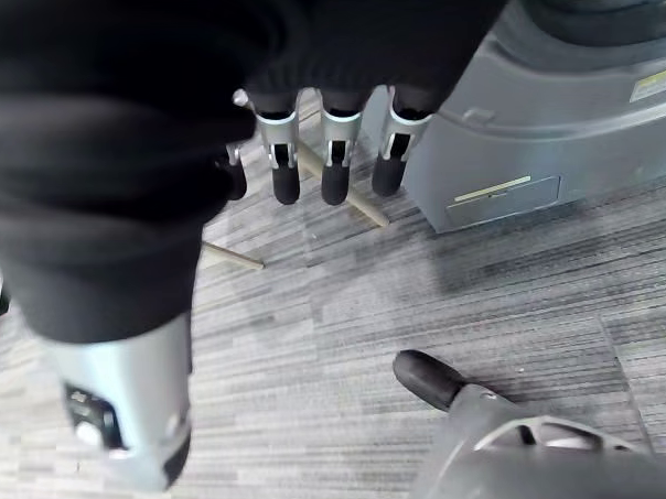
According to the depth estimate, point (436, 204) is 50.9 cm from the camera.
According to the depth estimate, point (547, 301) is 53.4 cm from the camera.
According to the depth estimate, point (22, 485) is 116.0 cm from the camera.
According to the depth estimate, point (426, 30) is 8.0 cm from the camera.
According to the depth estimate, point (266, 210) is 90.5 cm from the camera.
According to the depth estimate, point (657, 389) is 44.6 cm from the camera.
